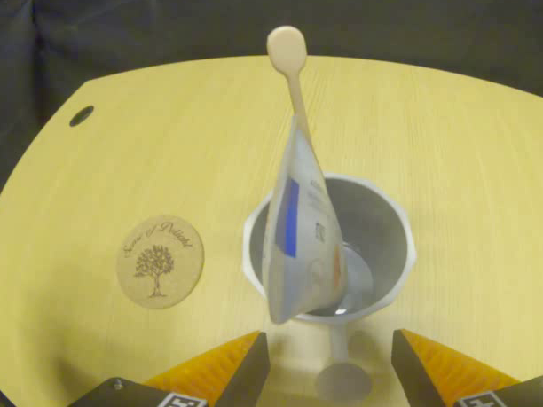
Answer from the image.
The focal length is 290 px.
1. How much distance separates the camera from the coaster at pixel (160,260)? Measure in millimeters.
224 mm.
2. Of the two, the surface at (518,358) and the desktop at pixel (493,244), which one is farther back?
The desktop at pixel (493,244).
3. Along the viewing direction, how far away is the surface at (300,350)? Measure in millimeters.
170 mm.
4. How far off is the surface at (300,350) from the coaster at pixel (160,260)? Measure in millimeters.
135 mm.
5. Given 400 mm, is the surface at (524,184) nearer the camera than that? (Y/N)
Y.
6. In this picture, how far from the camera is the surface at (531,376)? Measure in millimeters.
116 mm.
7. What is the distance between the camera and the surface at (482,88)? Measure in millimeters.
313 mm.
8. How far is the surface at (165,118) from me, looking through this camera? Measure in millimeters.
336 mm.
